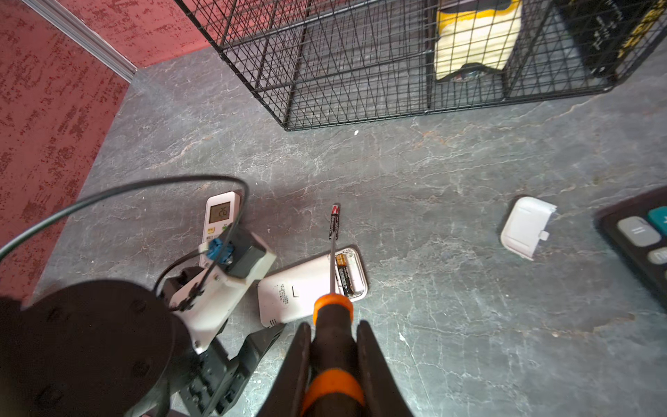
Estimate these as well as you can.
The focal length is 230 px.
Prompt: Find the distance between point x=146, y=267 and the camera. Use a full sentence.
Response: The camera is separated from point x=146, y=267 by 393 mm.

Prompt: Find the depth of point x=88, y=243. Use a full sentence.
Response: Measured from the camera, point x=88, y=243 is 471 mm away.

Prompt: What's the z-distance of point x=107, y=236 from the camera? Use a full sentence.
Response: From the lens, point x=107, y=236 is about 457 mm away.

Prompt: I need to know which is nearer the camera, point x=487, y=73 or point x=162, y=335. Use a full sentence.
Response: In the comparison between point x=487, y=73 and point x=162, y=335, the closer to the camera is point x=162, y=335.

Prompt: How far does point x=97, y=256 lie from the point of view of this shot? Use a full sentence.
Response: From the look of it, point x=97, y=256 is 447 mm from the camera.

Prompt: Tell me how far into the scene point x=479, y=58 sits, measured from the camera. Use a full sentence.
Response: Point x=479, y=58 lies at roughly 259 mm from the camera.

